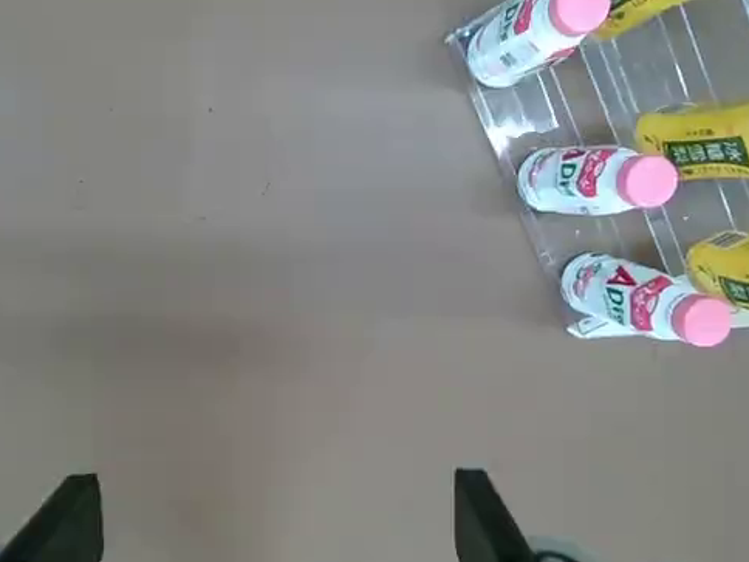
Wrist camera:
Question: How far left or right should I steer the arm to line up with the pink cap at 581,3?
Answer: 196 mm right

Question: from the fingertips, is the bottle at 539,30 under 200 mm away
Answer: no

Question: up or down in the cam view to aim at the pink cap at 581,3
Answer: up

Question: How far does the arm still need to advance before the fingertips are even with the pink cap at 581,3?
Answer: 295 mm

